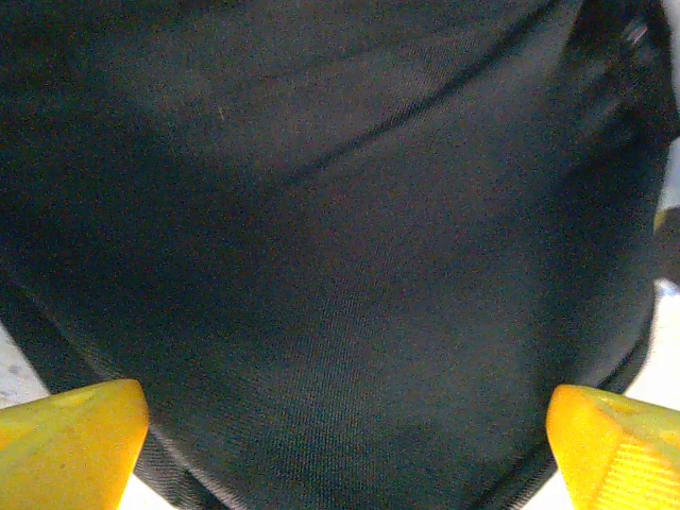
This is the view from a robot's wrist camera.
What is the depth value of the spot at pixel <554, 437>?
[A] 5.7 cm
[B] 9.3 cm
[B] 9.3 cm
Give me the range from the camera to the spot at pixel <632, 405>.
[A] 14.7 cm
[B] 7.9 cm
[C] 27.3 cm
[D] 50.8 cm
[B] 7.9 cm
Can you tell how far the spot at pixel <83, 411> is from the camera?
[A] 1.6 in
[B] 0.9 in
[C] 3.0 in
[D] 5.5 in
[C] 3.0 in
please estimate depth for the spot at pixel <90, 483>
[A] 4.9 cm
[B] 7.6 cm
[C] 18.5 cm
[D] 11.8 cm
[B] 7.6 cm
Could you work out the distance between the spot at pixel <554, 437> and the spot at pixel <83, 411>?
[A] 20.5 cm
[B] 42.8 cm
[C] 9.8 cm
[C] 9.8 cm
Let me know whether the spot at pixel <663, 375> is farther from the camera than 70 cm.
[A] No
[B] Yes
[A] No
